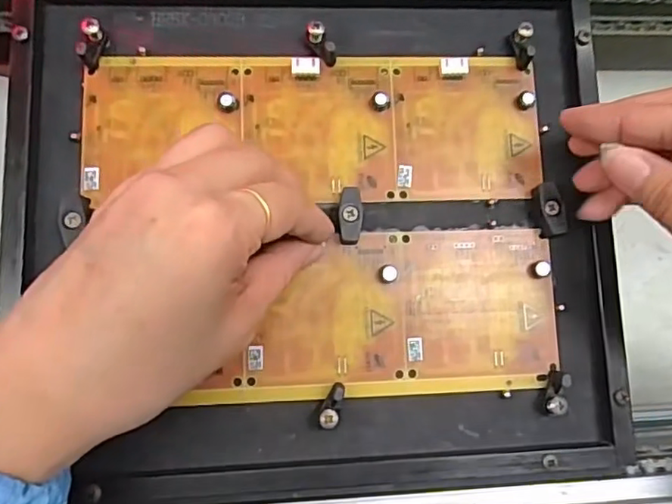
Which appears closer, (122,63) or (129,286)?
(129,286)

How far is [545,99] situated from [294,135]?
12.6cm

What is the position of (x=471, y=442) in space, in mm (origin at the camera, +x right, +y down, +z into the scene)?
(61, 85, 264)

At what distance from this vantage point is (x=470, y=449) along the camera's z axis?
0.864 ft

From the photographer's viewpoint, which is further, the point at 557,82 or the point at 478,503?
the point at 557,82

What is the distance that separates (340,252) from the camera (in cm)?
27.0

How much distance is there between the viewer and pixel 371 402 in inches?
10.39

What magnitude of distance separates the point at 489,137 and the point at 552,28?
69mm

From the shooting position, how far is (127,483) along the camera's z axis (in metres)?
0.249

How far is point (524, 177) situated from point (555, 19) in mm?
85

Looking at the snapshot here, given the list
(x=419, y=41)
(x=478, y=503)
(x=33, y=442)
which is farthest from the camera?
(x=419, y=41)

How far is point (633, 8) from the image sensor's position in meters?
0.305

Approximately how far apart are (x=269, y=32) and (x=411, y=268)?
0.132 meters

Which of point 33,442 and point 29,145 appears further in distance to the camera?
point 29,145

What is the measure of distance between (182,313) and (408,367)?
117 mm

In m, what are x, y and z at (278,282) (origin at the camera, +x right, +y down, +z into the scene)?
(-0.023, 0.012, 0.236)

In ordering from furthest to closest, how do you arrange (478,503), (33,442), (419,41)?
(419,41) → (478,503) → (33,442)

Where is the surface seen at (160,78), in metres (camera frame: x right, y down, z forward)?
(-0.081, -0.081, 0.277)

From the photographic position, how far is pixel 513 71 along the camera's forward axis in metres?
0.284

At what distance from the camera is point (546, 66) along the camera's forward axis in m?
0.291

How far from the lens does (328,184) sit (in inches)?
10.81

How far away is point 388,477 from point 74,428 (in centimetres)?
12.8

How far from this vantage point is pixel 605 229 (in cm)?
26.9
